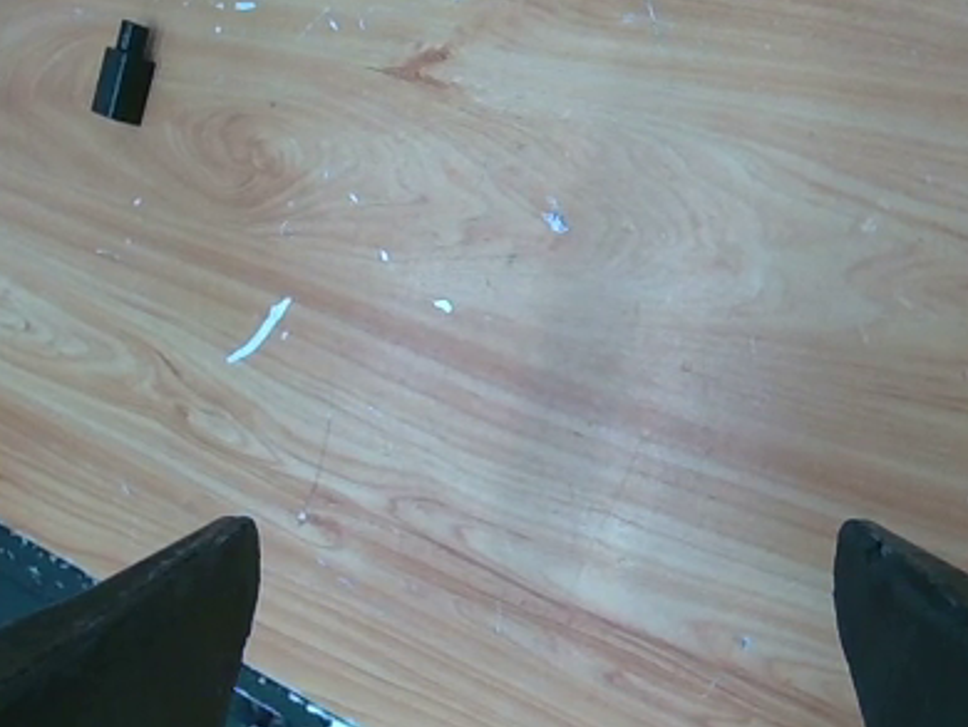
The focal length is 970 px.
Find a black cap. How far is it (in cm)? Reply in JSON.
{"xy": [125, 73], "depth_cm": 32.6}
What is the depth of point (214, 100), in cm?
32.1
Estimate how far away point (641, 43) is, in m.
0.254
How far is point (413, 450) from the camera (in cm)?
29.2
